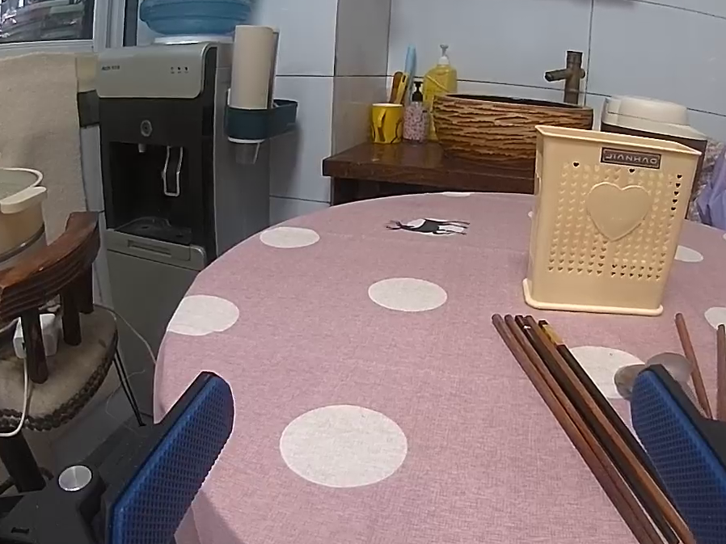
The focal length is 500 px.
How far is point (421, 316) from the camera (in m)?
0.41
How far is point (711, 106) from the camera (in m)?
1.30
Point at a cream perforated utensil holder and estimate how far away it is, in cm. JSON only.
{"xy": [612, 194], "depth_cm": 39.7}
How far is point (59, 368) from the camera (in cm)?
43.0
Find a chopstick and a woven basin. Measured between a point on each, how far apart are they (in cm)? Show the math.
Chopstick: pixel (612, 482), depth ≈ 23.0 cm
Woven basin: pixel (486, 128), depth ≈ 103.5 cm
Offset across the image ≈ 35.4 cm
Depth offset = 103.5 − 23.0 = 80.5 cm
Total distance = √(offset across the image² + depth offset²) = √(35.4² + 80.5²) = 87.9 cm
